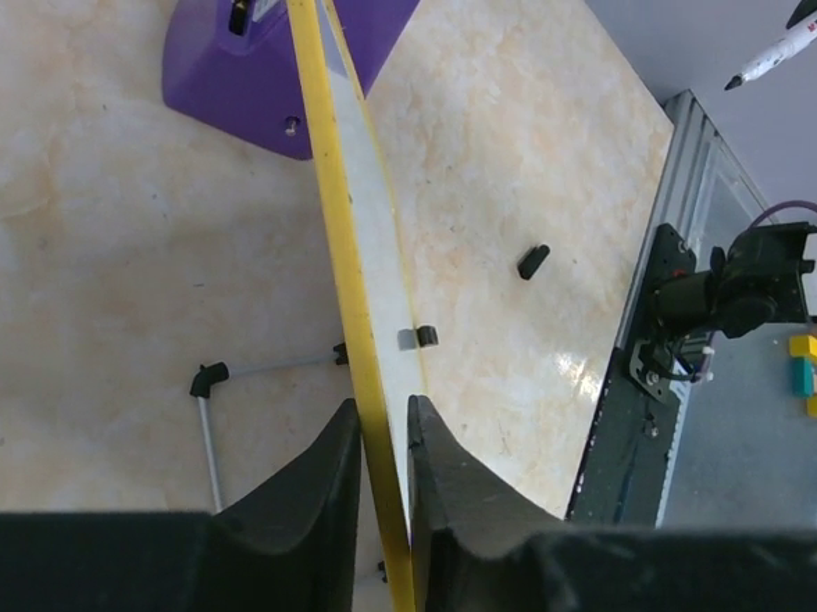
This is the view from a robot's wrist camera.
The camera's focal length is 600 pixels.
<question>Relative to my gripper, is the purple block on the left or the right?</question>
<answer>Left</answer>
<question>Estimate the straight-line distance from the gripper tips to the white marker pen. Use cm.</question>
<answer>25.0 centimetres</answer>
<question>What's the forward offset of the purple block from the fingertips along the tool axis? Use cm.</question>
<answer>23.5 centimetres</answer>
